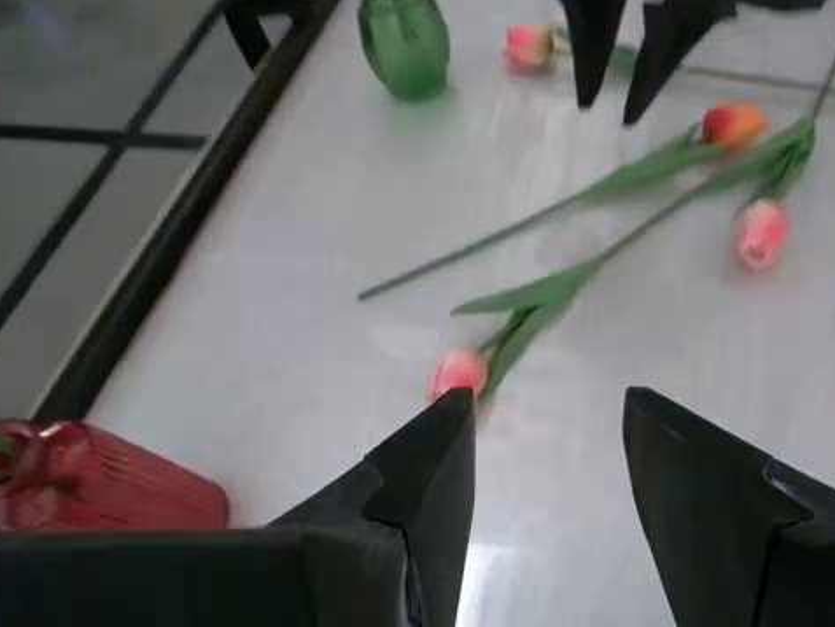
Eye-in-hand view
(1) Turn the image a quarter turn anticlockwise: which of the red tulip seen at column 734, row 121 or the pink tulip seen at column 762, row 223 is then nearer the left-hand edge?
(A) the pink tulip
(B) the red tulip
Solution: B
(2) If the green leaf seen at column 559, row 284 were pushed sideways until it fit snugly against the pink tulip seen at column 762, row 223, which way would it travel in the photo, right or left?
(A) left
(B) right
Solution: B
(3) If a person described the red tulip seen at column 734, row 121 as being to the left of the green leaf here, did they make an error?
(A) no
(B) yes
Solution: B
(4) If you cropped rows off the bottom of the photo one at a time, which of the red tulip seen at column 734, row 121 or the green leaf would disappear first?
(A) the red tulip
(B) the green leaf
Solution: B
